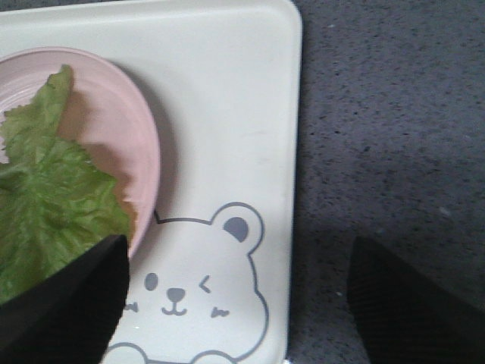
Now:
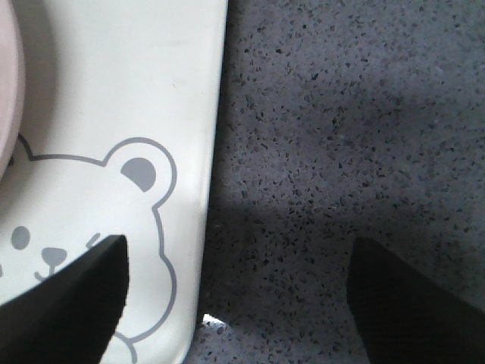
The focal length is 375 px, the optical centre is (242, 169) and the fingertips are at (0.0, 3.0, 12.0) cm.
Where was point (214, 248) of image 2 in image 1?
[296, 285]
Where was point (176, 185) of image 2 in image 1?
[265, 236]
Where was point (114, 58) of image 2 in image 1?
[216, 146]
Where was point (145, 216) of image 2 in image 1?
[241, 261]
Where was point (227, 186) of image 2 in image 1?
[303, 236]
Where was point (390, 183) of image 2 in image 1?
[436, 227]
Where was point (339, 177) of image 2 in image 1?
[394, 224]
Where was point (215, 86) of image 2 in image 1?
[292, 161]
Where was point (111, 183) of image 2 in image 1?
[216, 237]
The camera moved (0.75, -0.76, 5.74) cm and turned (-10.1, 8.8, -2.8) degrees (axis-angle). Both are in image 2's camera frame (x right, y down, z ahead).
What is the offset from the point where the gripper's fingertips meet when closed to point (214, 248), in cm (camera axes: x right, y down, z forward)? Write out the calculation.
Same point in image 1: (296, 285)
Lens distortion: small
Corrected for the turn = (296, 285) rotated by (10.1, -8.8, 2.8) degrees = (233, 216)
Disparity in y = 216 − 248 = -32 px
Pixels from centre = 216 − 169 = 47 px
Depth = (focal length × move down − pixels from centre × move ahead) ÷ disparity = (375 × (-0.76) − 47 × 5.74) ÷ (-32) = (-285 − 269.78) ÷ (-32) = -554.78 ÷ (-32) = 17.3 cm
Right of the camera = (x − centre x) × depth ÷ focal length = (214 − 242) × 17.3 ÷ 375 = -1.3 cm
Down from the camera = (y − centre y) × depth ÷ focal length = (248 − 169) × 17.3 ÷ 375 = 3.6 cm
From the fingertips = (right, down, depth) − fingertips = (-1.3, 3.6, 17.3) − (0.0, 3.0, 12.0) = (-1.3, 0.6, 5.3) cm
Would the fingertips close on that exact spot? no
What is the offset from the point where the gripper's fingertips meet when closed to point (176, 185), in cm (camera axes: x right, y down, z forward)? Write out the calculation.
Same point in image 1: (265, 236)
Lens distortion: small
Corrected for the turn = (265, 236) rotated by (10.1, -8.8, 2.8) degrees = (206, 169)
Disparity in x = 206 − 176 = 30 px
Pixels from centre = 206 − 242 = -36 px
Depth = (focal length × move right − pixels from centre × move ahead) ÷ disparity = (375 × 0.75 − (-36) × 5.74) ÷ 30 = (281.25 − (-206.64)) ÷ 30 = 487.89 ÷ 30 = 16.3 cm
Right of the camera = (x − centre x) × depth ÷ focal length = (176 − 242) × 16.3 ÷ 375 = -2.9 cm
Down from the camera = (y − centre y) × depth ÷ focal length = (185 − 169) × 16.3 ÷ 375 = 0.7 cm
From the fingertips = (right, down, depth) − fingertips = (-2.9, 0.7, 16.3) − (0.0, 3.0, 12.0) = (-2.9, -2.3, 4.3) cm
Would the fingertips close on that exact spot? no
